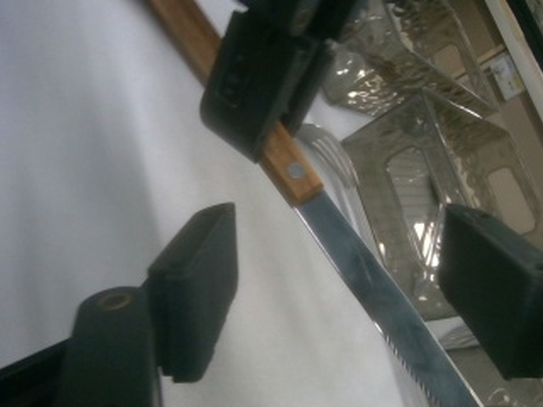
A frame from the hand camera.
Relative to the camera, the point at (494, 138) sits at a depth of 0.425 meters.
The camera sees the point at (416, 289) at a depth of 0.247 meters.
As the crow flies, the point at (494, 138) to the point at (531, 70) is 0.917 meters.
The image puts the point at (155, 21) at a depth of 0.211 meters.
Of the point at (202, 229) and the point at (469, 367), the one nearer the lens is the point at (202, 229).
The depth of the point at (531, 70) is 1.080 meters.
